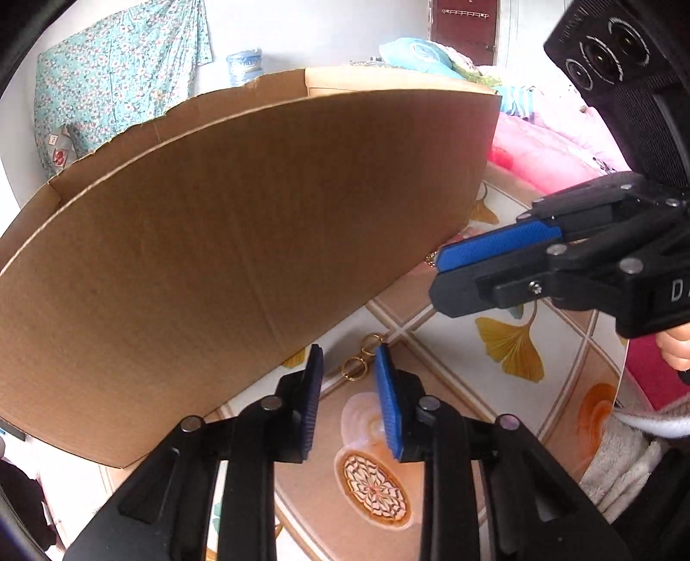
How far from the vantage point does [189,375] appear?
8.0cm

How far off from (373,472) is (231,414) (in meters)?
0.07

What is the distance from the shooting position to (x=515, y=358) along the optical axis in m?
0.12

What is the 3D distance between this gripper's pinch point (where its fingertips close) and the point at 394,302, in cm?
4.2

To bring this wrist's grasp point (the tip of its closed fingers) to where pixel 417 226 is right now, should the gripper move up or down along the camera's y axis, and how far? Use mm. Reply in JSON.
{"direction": "up", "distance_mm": 67}

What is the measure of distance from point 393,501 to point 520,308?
0.13m

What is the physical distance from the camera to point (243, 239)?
64mm

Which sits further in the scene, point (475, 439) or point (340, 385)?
point (340, 385)

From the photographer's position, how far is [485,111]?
0.10 meters

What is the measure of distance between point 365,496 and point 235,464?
0.06 metres

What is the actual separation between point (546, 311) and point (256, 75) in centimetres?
188.2

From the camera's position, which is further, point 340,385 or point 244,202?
point 340,385

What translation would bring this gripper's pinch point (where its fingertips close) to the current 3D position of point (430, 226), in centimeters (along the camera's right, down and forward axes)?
(4.7, -7.0, 0.9)

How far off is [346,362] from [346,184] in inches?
3.20

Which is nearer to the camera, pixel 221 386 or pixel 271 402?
pixel 271 402

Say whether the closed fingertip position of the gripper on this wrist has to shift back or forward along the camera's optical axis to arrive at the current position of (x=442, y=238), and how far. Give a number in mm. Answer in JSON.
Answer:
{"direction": "forward", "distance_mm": 35}

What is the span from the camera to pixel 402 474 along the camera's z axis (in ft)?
0.29

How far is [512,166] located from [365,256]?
12.47 inches

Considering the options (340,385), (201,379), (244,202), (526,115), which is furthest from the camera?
(526,115)

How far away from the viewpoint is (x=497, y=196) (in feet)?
0.71

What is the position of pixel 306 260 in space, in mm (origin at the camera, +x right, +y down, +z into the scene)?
(-13, -10, 88)

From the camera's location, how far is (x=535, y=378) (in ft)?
0.35

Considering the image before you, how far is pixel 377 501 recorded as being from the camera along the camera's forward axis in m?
0.08

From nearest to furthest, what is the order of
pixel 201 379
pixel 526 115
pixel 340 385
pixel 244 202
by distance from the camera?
pixel 244 202
pixel 201 379
pixel 340 385
pixel 526 115

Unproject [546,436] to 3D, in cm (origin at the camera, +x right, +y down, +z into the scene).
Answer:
(9.9, 7.2, 8.7)

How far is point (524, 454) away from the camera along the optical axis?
1.96 inches

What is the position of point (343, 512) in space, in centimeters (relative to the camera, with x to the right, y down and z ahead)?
(-0.1, 8.8, 7.8)
